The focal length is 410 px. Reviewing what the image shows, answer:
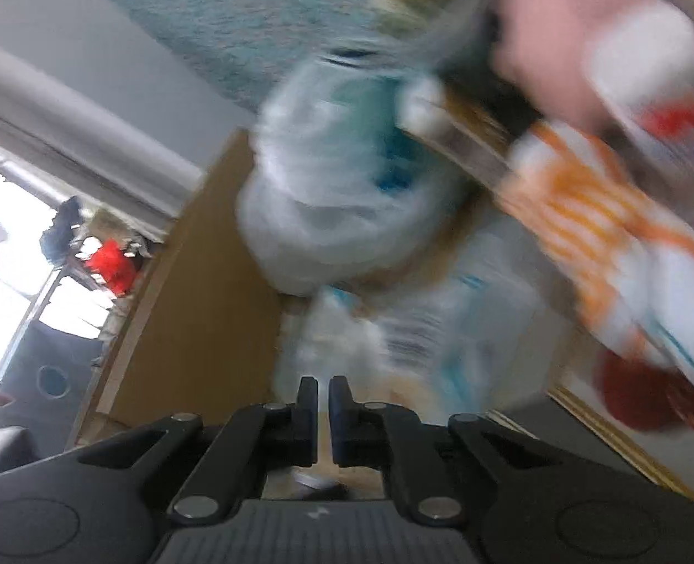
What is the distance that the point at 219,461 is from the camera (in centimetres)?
6.8

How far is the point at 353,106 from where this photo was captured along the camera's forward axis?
244mm

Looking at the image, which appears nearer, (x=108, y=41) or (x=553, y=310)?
(x=553, y=310)

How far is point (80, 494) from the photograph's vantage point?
51 mm

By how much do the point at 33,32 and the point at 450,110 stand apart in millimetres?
2159

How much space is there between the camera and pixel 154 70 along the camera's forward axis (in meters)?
1.681

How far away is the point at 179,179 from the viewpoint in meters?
1.780

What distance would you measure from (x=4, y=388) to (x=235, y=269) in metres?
2.690

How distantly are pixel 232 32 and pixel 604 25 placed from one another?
1878 millimetres

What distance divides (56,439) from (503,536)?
9.481ft

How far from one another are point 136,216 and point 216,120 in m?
0.612

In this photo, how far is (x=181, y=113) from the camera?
171.9 centimetres

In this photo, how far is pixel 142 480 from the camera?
2.34 inches

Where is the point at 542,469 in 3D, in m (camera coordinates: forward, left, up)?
(0.065, -0.037, -0.034)

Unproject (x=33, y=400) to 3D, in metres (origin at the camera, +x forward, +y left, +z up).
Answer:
(2.013, 2.024, -0.752)

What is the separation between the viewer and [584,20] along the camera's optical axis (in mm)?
126

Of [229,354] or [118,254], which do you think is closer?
[229,354]

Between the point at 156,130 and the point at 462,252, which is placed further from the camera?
the point at 156,130

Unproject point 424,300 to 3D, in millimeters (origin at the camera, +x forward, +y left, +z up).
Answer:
(226, -43, -10)

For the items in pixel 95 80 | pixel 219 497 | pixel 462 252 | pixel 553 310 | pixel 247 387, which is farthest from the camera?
pixel 95 80

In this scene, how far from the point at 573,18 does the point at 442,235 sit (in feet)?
0.497

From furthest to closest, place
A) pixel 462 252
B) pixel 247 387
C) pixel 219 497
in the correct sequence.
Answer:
pixel 247 387, pixel 462 252, pixel 219 497

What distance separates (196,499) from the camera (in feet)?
0.186
